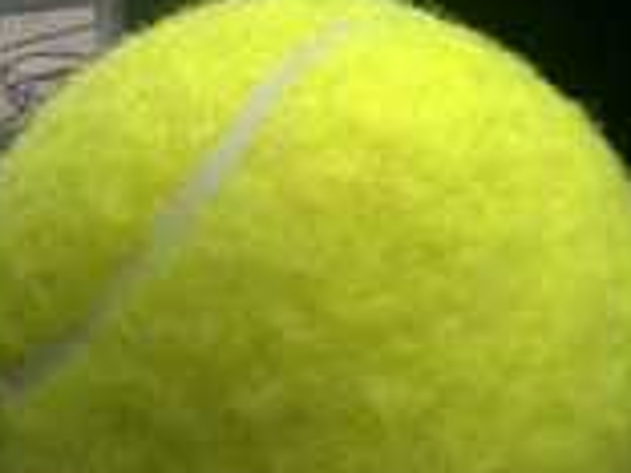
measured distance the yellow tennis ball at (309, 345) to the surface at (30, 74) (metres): 2.46
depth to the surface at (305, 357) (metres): 0.06
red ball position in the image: not in the image
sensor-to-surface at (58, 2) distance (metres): 2.09
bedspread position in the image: not found
